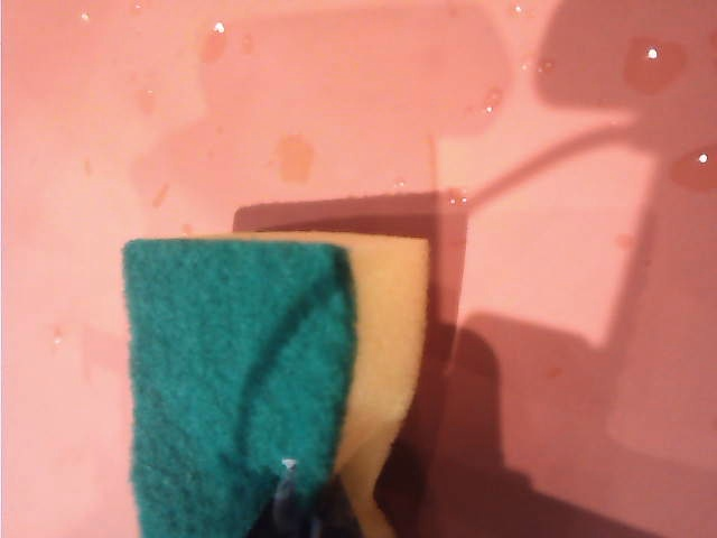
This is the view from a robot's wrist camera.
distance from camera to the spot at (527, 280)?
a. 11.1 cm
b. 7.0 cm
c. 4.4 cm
a.
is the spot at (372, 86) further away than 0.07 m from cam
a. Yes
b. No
a.
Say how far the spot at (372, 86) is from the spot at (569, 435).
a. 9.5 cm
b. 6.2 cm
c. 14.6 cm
a.
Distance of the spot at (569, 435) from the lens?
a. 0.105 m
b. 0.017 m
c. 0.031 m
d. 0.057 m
a.
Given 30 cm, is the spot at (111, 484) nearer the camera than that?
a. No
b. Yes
b.
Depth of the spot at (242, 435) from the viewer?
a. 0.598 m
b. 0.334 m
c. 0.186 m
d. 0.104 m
d.
